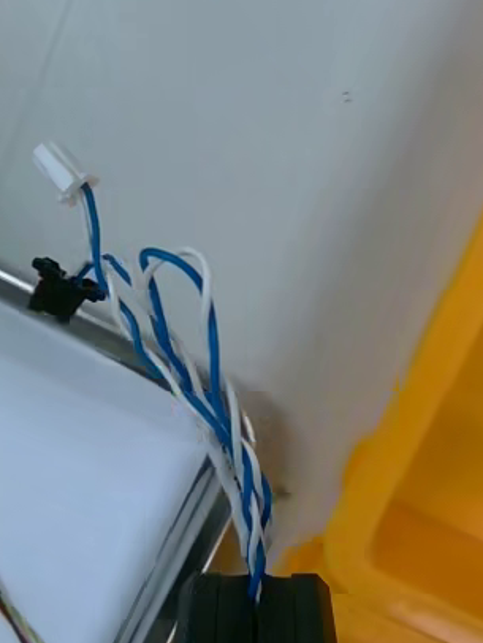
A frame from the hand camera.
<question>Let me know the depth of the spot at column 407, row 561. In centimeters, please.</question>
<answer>Somewhere near 25.6 cm.</answer>
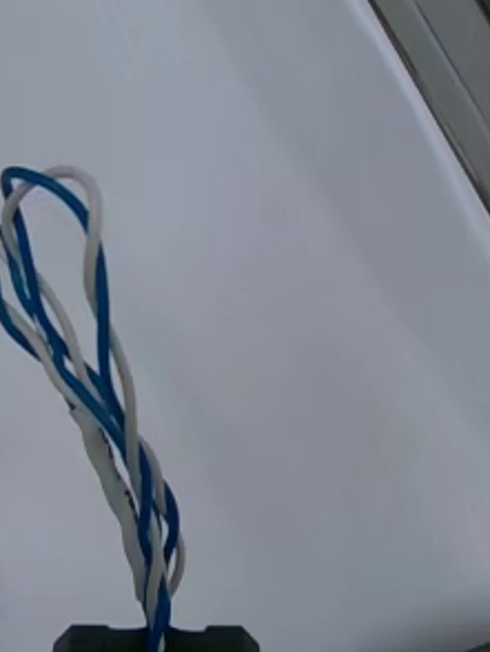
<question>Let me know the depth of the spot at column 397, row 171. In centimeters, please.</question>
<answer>Somewhere near 17.0 cm.</answer>
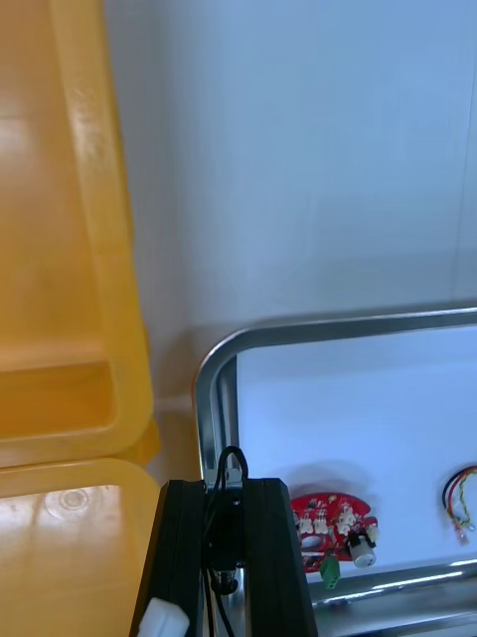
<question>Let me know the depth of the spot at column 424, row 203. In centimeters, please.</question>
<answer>Somewhere near 23.1 cm.</answer>
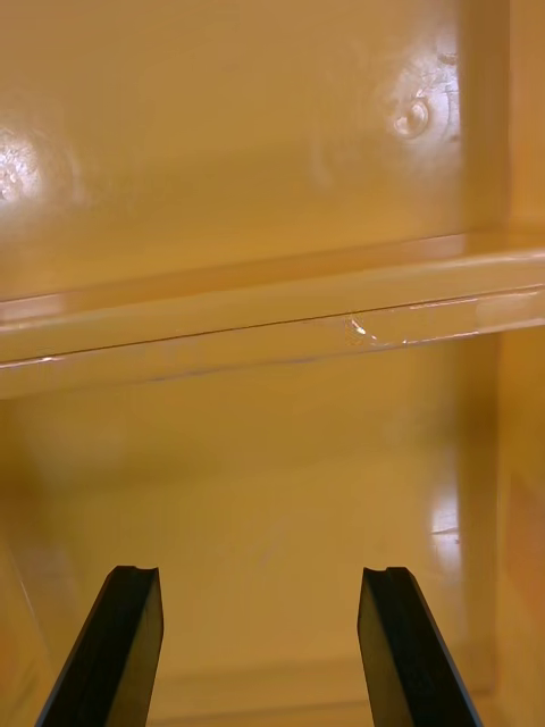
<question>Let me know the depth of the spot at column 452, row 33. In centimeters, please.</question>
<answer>Somewhere near 19.9 cm.</answer>
